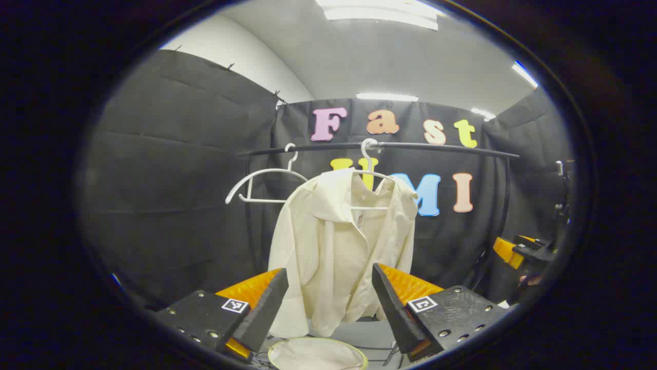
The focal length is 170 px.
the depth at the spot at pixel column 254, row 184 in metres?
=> 1.094 m.
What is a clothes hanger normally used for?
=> It is used to hang up clothes, such as shirts, so they stay neat.
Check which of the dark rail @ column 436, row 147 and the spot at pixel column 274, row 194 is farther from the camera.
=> the spot at pixel column 274, row 194
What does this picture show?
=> A fisheye view shows a gripper in front of a cream shirt on a white hanger, with colourful letters on the dark backdrop.
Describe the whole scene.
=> A cream garment hangs from a dark rail on a white hanger, with another white hanger to its left. Black cloth covers the walls behind, decorated with colourful letters, and bright lights shine on the ceiling. Two black and orange gripper fingers reach in from the bottom.
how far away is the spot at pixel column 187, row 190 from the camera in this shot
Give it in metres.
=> It's 0.647 m away.
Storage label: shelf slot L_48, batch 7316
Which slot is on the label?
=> The label gives slot L_48.
